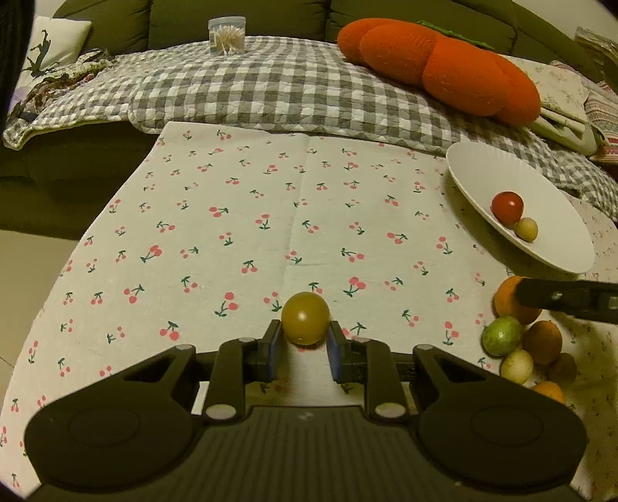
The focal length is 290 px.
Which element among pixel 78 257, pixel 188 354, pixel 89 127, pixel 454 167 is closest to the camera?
pixel 188 354

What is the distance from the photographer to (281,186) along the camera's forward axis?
0.856 feet

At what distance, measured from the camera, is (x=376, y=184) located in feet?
0.896

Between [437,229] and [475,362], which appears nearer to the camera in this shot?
[475,362]

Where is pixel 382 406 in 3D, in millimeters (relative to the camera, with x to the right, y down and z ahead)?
(19, 37, 63)

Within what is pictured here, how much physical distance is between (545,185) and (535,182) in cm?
1.7

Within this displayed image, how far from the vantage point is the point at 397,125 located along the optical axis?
12.51 inches

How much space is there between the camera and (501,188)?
28.9 centimetres

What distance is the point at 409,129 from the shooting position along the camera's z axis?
0.318 metres

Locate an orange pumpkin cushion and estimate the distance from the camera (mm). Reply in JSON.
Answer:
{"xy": [444, 69], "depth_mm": 274}

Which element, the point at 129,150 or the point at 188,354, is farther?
the point at 129,150

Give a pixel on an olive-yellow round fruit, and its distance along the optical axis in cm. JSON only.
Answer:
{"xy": [304, 318], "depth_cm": 14.5}

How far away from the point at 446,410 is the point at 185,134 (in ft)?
1.161

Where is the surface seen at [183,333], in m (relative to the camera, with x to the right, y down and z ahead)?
(-0.075, 0.046, 0.162)

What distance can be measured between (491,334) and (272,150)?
27.7 centimetres

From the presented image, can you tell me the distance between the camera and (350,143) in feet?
1.053

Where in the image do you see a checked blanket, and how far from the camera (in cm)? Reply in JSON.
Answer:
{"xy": [270, 89], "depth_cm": 31.2}

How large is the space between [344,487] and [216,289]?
6.36 inches

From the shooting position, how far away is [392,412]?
2.39 inches

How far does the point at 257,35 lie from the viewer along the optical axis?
2.036 feet
